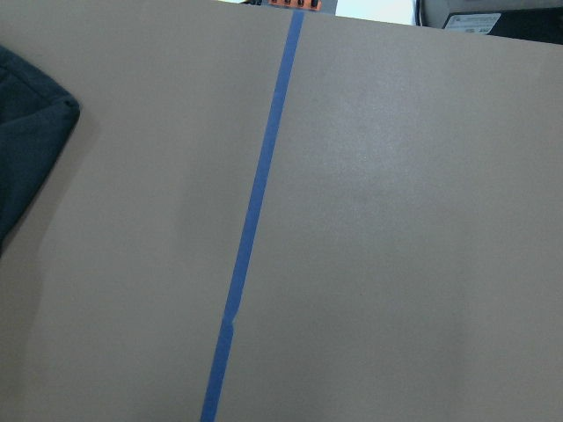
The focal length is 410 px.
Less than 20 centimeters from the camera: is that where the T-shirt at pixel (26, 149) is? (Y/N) N
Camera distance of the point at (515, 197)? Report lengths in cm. roughly 31.1 centimeters
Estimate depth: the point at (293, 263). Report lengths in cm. roughly 30.2 centimeters
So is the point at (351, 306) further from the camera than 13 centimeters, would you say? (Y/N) Y
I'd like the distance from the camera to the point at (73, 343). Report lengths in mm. roughly 291 millimeters
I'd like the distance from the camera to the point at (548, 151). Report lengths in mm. roughly 320 millimeters
